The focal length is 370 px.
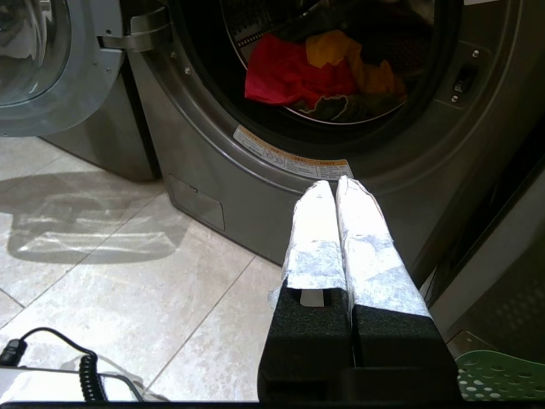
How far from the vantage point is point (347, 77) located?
755 millimetres

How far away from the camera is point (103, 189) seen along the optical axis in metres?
1.05

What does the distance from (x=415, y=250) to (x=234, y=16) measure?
537 millimetres

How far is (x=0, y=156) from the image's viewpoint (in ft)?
3.67

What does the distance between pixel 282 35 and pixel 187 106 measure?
0.897 feet

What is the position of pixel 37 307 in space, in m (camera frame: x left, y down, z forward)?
(0.510, 0.223, 0.830)

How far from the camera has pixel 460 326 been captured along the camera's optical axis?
26.19 inches

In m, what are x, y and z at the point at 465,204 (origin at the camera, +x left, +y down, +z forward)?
(-0.283, -0.001, 0.515)

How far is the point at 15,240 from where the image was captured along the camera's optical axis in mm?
942

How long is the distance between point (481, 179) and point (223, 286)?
1.979 ft

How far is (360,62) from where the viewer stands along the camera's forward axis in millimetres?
797

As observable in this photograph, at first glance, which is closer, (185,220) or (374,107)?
(374,107)

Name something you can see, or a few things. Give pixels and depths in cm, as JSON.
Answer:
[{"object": "laundry basket", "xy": [529, 380], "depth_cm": 48.8}]

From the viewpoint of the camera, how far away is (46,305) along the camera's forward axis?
32.85 inches

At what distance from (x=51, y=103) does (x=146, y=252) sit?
39.7 cm

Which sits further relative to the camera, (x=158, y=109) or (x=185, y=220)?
(x=185, y=220)

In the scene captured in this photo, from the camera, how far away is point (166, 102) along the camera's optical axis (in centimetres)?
69.9
